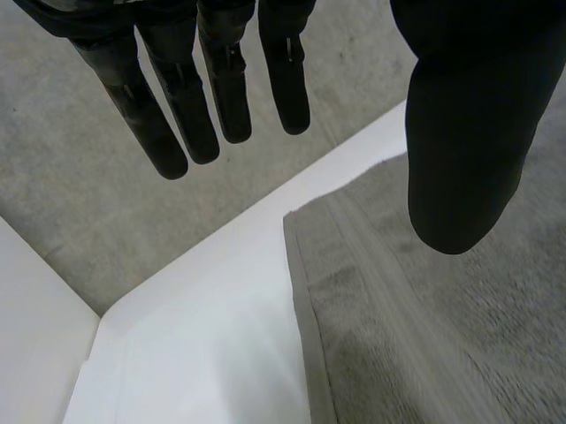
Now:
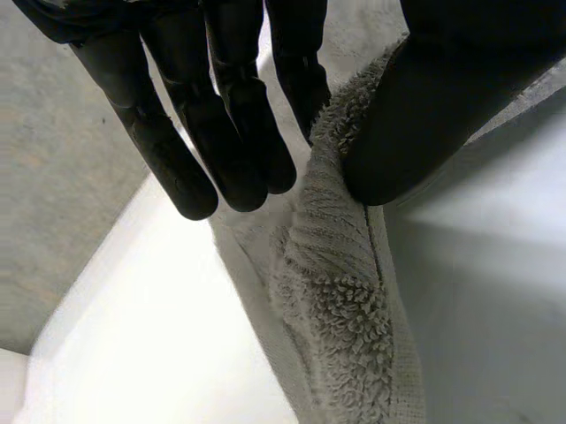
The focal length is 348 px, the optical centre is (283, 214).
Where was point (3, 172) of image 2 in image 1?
[146, 174]
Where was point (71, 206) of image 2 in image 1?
[178, 214]
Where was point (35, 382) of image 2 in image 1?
[106, 341]
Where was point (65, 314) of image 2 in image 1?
[141, 297]
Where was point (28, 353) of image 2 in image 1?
[101, 316]
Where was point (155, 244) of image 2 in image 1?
[239, 274]
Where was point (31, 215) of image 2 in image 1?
[149, 212]
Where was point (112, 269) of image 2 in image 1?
[195, 278]
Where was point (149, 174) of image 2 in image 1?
[244, 211]
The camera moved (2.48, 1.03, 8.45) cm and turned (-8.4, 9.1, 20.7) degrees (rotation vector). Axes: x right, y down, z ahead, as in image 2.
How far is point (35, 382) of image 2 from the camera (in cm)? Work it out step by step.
Same point in image 1: (106, 341)
Lens distortion: small
Corrected for the turn = (106, 341) rotated by (8.4, -9.1, -20.7) degrees = (95, 360)
Parallax in x = 95 − 35 = 60 px
Pixels from centre = 95 − 283 = -188 px
Depth = (focal length × move right − pixels from centre × move ahead) ÷ parallax = (348 × 2.48 − (-188) × 8.45) ÷ 60 = (863.04 − (-1588.6)) ÷ 60 = 2451.64 ÷ 60 = 40.9 cm
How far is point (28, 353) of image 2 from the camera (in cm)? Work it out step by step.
Same point in image 1: (101, 316)
Lens distortion: small
Corrected for the turn = (101, 316) rotated by (8.4, -9.1, -20.7) degrees = (79, 340)
Parallax in x = 79 − 28 = 51 px
Pixels from centre = 79 − 283 = -204 px
Depth = (focal length × move right − pixels from centre × move ahead) ÷ parallax = (348 × 2.48 − (-204) × 8.45) ÷ 51 = (863.04 − (-1723.8)) ÷ 51 = 2586.84 ÷ 51 = 50.7 cm
